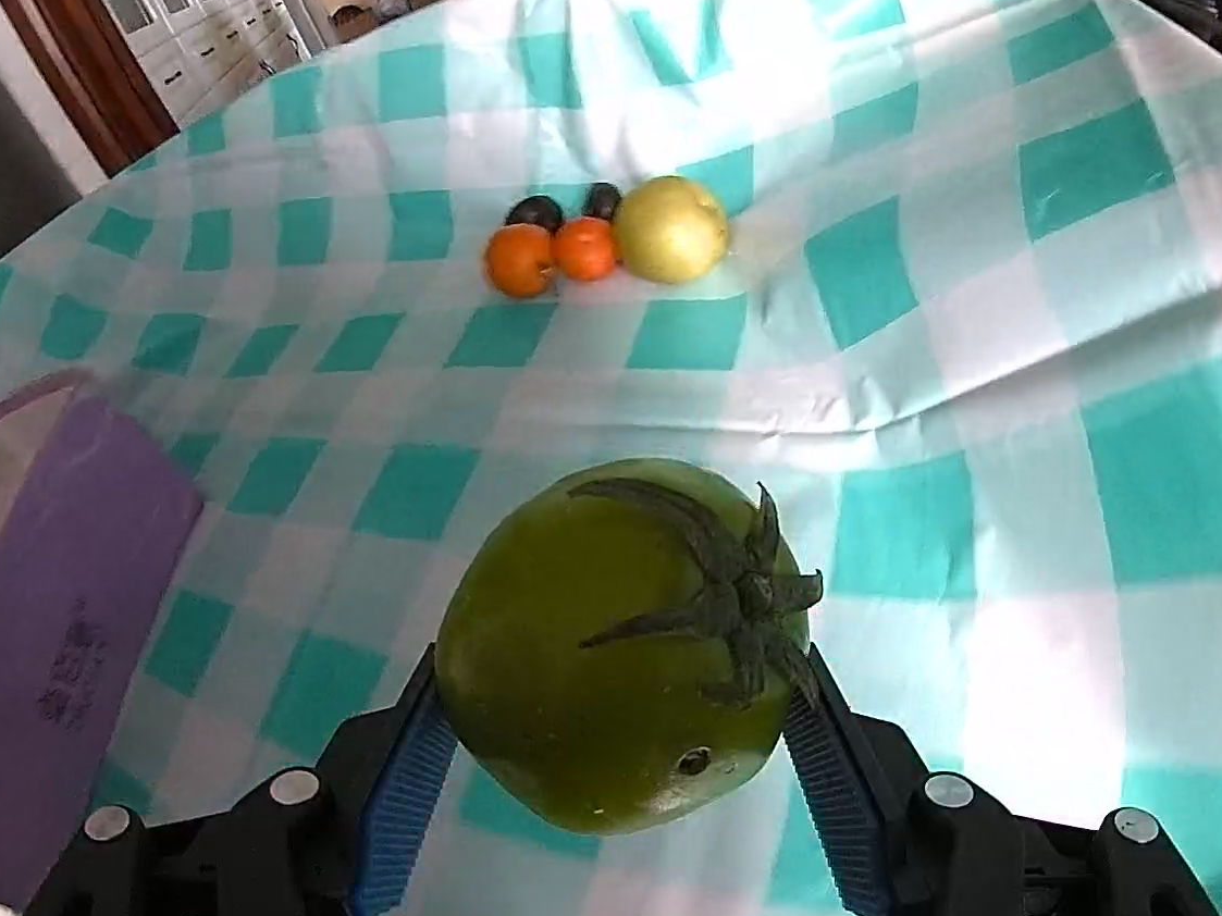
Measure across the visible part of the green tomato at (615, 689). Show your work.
True size ≈ 5.3 cm
Edge pixels: (574, 474), (642, 828)
Size in the image = √((642 - 574)² + (828 - 474)²) = 360 px
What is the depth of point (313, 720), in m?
0.26
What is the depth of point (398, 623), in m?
0.28
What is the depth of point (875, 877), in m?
0.07
